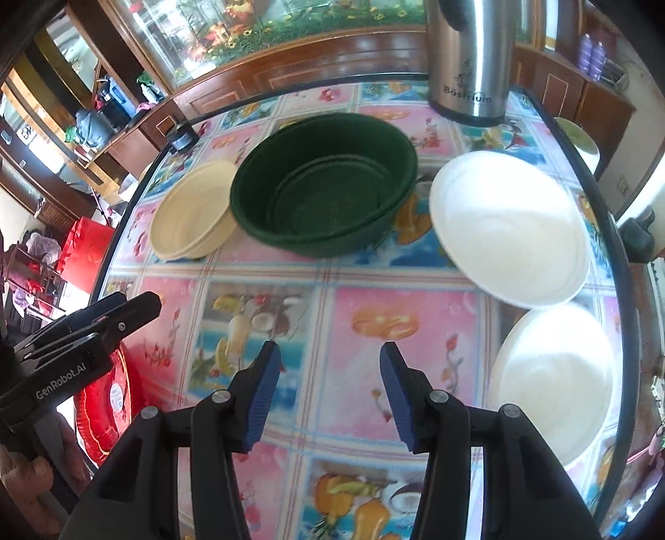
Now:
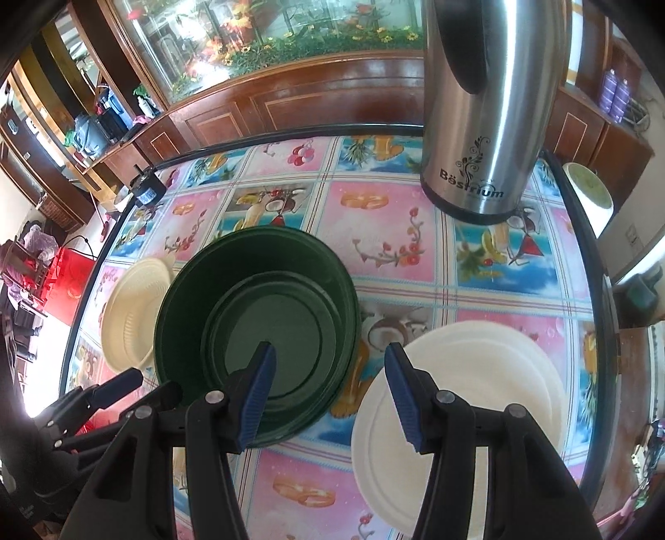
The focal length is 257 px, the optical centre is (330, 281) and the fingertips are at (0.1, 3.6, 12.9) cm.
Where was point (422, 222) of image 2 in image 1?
[436, 125]
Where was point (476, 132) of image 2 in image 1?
[464, 57]
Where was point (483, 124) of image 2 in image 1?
[468, 51]
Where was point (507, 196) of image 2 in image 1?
[494, 102]
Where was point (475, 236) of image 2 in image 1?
[477, 133]
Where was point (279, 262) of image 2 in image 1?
[339, 143]
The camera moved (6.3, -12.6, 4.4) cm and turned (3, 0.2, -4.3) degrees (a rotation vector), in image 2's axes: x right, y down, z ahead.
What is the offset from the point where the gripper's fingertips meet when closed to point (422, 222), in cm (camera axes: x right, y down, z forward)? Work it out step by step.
In image 1: (436, 125)
Lens distortion: too large to triangulate
Depth by eye ≈ 24.8 cm
Right of the camera ≈ 9.5 cm
Down from the camera ≈ -6.1 cm
From the fingertips = (right, down, depth) - fingertips = (9.5, -6.1, 24.8) - (0.1, 3.6, 12.9) = (9.4, -9.7, 11.9) cm
Between the fingers? no
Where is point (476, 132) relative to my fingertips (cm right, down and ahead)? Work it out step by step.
In image 1: (464, 57)
Lens distortion: too large to triangulate
Depth by eye ≈ 15.3 cm
Right of the camera ≈ 11.5 cm
Down from the camera ≈ -11.7 cm
From the fingertips = (right, down, depth) - fingertips = (11.5, -11.7, 15.3) - (0.1, 3.6, 12.9) = (11.4, -15.3, 2.4) cm
Between the fingers? no
